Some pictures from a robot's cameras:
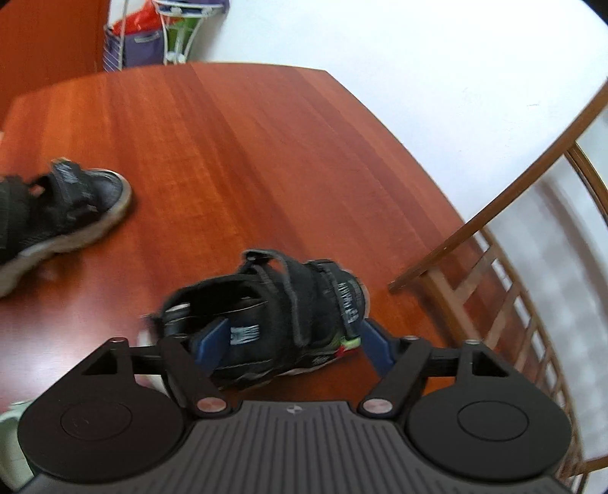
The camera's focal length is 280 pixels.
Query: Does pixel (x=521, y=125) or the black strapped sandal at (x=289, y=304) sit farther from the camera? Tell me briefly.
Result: My answer is pixel (x=521, y=125).
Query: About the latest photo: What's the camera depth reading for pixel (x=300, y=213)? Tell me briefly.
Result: Looks like 0.323 m.
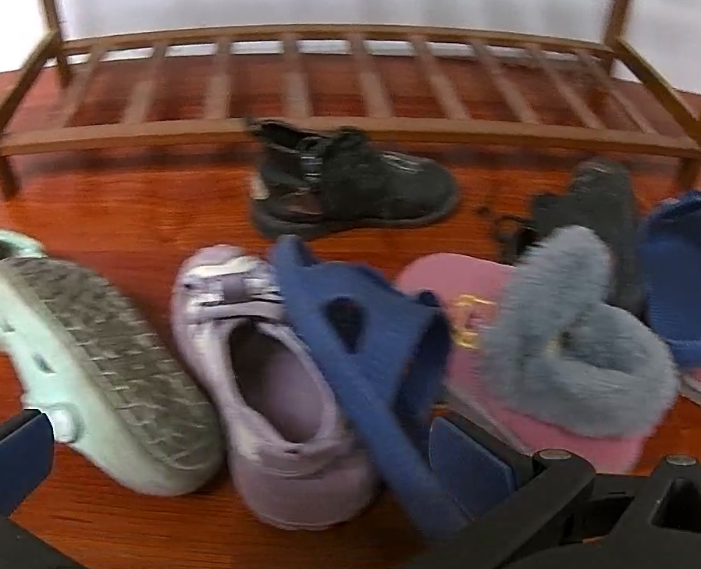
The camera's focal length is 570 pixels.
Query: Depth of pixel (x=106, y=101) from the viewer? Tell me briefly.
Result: 0.581 m from the camera.
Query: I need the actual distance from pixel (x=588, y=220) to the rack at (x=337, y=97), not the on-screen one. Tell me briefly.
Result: I'd say 0.322 m.
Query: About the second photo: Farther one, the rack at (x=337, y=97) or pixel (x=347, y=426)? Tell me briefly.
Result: Farther: the rack at (x=337, y=97)
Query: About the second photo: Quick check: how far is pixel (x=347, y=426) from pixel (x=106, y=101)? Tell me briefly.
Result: approx 0.491 m
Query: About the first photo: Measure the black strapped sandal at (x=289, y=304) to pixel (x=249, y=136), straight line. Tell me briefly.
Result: That's roughly 0.289 m.
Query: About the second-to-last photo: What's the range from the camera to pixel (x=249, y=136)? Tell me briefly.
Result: Its depth is about 0.364 m.
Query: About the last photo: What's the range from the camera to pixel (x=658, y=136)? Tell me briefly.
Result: About 0.510 m.
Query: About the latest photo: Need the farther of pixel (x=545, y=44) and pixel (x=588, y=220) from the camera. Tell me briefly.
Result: Pixel (x=545, y=44) is deeper.
